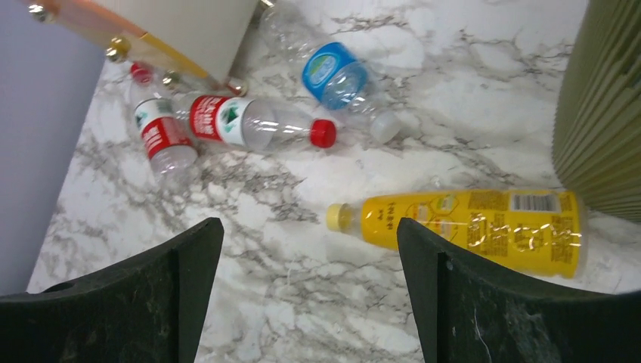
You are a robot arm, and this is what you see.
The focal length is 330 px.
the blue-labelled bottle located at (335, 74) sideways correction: 0.022 meters right
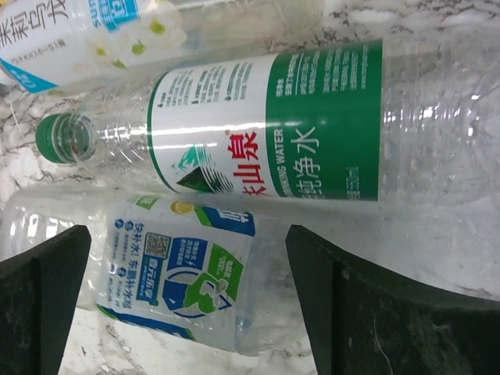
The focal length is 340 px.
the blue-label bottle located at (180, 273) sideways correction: 0.003 meters left
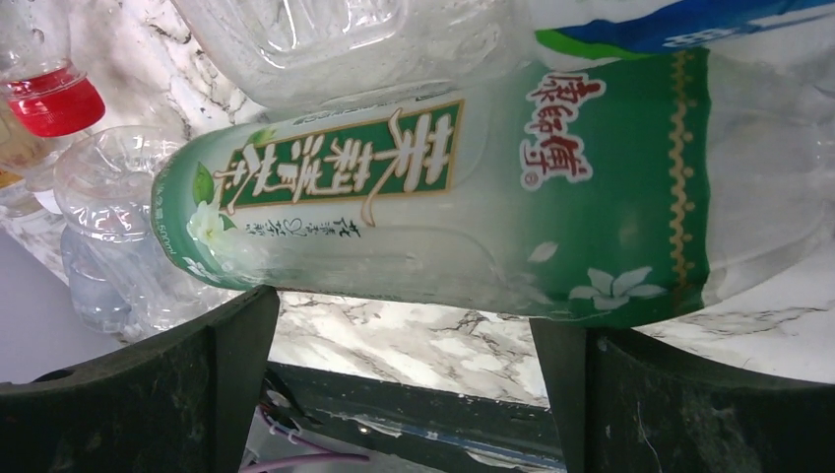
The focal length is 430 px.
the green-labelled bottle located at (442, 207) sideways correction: 0.011 meters right
